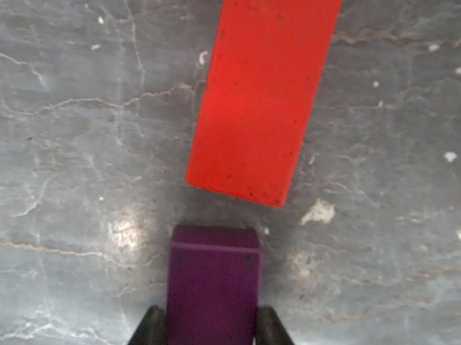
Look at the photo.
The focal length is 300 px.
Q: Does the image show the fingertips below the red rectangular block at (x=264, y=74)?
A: yes
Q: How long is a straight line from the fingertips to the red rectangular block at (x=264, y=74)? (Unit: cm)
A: 7.3cm
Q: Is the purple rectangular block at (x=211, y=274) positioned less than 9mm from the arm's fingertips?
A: no
